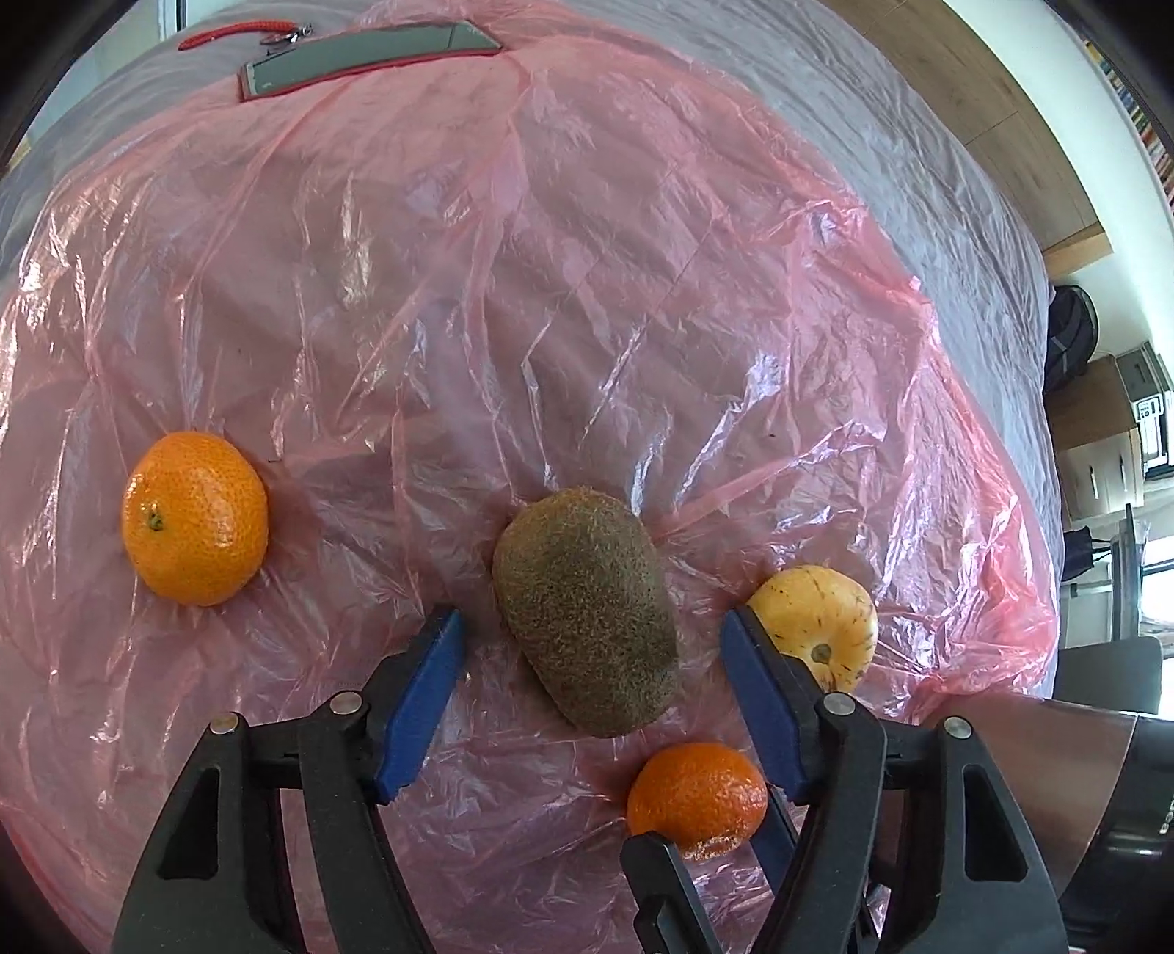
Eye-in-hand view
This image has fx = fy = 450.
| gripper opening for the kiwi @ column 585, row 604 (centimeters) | 4.0 |
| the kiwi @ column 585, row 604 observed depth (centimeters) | 10.6 |
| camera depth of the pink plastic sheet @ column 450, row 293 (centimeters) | 11.4 |
